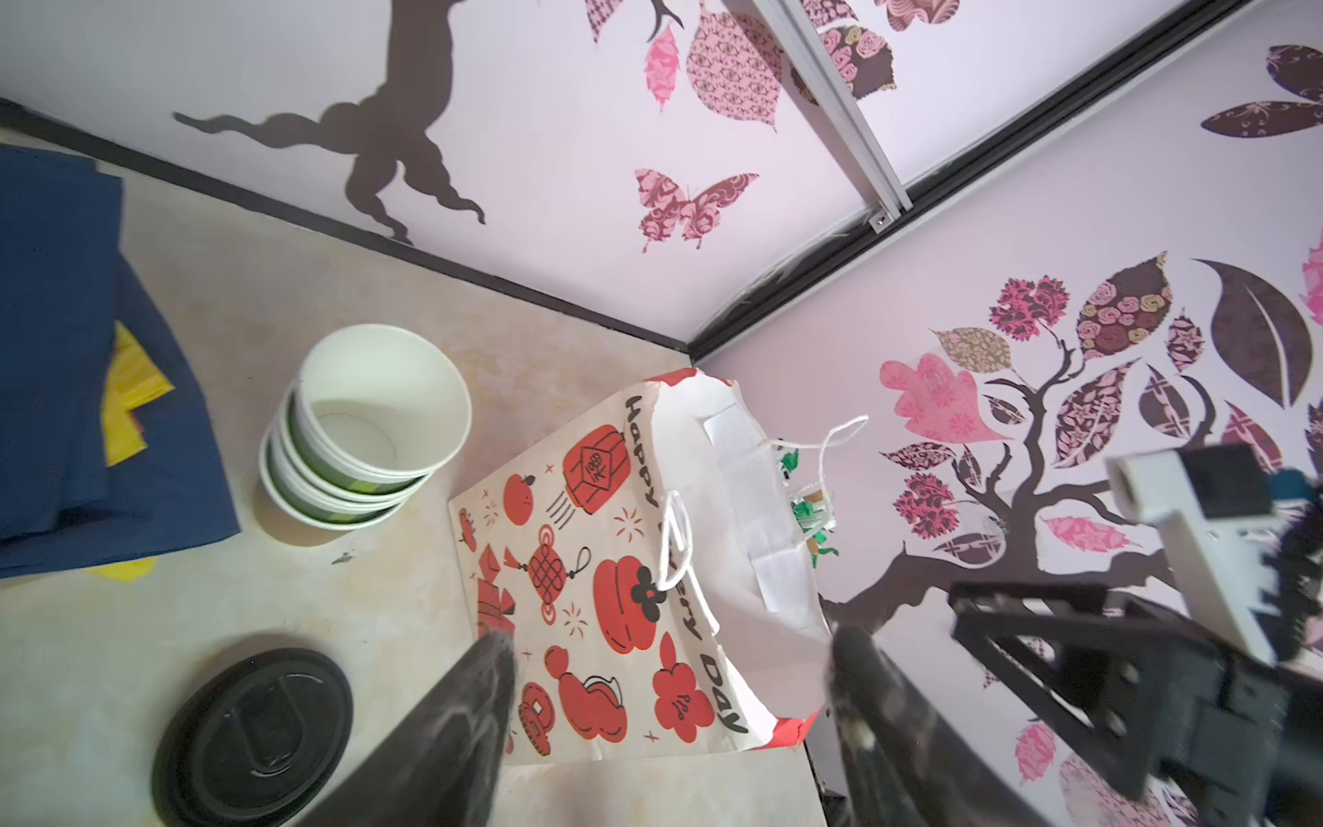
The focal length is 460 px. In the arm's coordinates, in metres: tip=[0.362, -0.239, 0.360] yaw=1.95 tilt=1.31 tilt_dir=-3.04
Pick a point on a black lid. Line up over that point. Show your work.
Black lid: at (255, 742)
Going straight down, the gripper lands at: (254, 775)
Offset right in the image ≈ -0.006 m
Offset up in the image ≈ 0.013 m
Image right, in the arm's axes = (cos(yaw), sin(yaw)) = (cos(1.95), sin(1.95)) = (-0.370, 0.929)
Image up, in the arm's axes = (-sin(yaw), cos(yaw)) = (-0.929, -0.370)
Move = offset right * image right + offset up * image up = -0.006 * (-0.370, 0.929) + 0.013 * (-0.929, -0.370) = (-0.010, -0.010) m
New position = tip + move = (0.362, -0.239) + (-0.010, -0.010) = (0.352, -0.249) m
Distance to move = sqrt((-0.010)^2 + (-0.010)^2) = 0.014 m
Lined up already (within 0.02 m)? 0.014 < 0.02, so yes
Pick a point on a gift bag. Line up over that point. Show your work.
Gift bag: at (636, 558)
Going straight down, the gripper lands at: (254, 775)
Offset right in the image ≈ 0.121 m
Offset up in the image ≈ 0.099 m
Image right, in the arm's axes = (cos(yaw), sin(yaw)) = (cos(1.95), sin(1.95)) = (-0.370, 0.929)
Image up, in the arm's axes = (-sin(yaw), cos(yaw)) = (-0.929, -0.370)
Move = offset right * image right + offset up * image up = 0.121 * (-0.370, 0.929) + 0.099 * (-0.929, -0.370) = (-0.137, 0.076) m
New position = tip + move = (0.362, -0.239) + (-0.137, 0.076) = (0.225, -0.163) m
Distance to move = sqrt((-0.137)^2 + 0.076^2) = 0.157 m
Lined up already (within 0.02 m)? 0.157 >= 0.02, so no
